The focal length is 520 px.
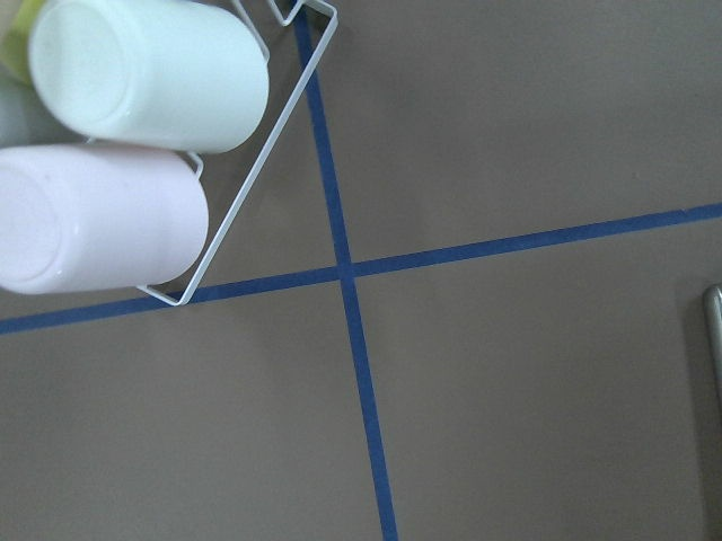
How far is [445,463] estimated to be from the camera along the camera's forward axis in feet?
1.155

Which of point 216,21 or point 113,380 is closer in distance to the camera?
point 216,21

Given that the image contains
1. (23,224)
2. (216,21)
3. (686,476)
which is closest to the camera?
(23,224)

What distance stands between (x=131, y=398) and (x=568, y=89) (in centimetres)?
36.4

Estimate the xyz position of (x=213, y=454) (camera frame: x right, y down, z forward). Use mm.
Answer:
(-100, 122, 353)

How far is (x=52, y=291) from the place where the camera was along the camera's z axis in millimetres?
205

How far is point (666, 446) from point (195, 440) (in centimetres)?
31.6

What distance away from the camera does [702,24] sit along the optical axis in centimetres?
35.8

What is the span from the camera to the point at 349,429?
353 millimetres

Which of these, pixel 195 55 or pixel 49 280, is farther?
pixel 195 55

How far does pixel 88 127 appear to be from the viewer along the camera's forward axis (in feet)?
0.687

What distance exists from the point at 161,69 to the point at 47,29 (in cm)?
4.5

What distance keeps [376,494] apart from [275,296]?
0.488 feet

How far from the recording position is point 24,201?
194 millimetres

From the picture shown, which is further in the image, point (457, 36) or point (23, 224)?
point (457, 36)

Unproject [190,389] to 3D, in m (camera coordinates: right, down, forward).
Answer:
(-0.116, 0.078, 0.355)

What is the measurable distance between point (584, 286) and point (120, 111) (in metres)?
0.296

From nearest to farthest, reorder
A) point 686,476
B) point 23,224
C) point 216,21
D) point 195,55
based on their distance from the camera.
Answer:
1. point 23,224
2. point 195,55
3. point 216,21
4. point 686,476

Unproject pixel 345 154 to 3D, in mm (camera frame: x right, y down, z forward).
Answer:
(-11, -81, 358)

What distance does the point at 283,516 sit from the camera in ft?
1.155

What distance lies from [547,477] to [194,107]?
31.2 centimetres

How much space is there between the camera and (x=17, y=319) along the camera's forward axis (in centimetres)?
35.7

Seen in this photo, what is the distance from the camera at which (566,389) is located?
35.2 centimetres
